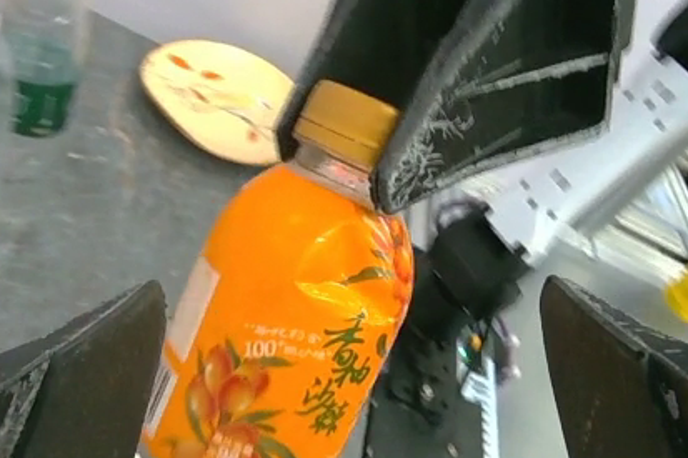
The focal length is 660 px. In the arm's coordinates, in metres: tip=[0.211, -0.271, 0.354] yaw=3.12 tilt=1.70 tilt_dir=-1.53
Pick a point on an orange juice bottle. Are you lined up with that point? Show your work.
Orange juice bottle: at (277, 353)
Going straight down, the gripper lands at: (299, 360)
Error right in the image ≈ -0.006 m
Error up in the image ≈ 0.002 m
Image right, in the arm's axes = (cos(yaw), sin(yaw)) = (cos(3.12), sin(3.12)) = (-1.000, 0.022)
Image up, in the arm's axes = (-sin(yaw), cos(yaw)) = (-0.022, -1.000)
Move = error right × image right + error up × image up = -0.006 × (-1.000, 0.022) + 0.002 × (-0.022, -1.000) = (0.006, -0.002) m
New position = tip + move = (0.211, -0.271) + (0.006, -0.002) = (0.217, -0.273) m
Distance to move = √(0.006² + (-0.002)²) = 0.006 m
Lined up (within 0.02 m)? 0.006 < 0.02, so yes
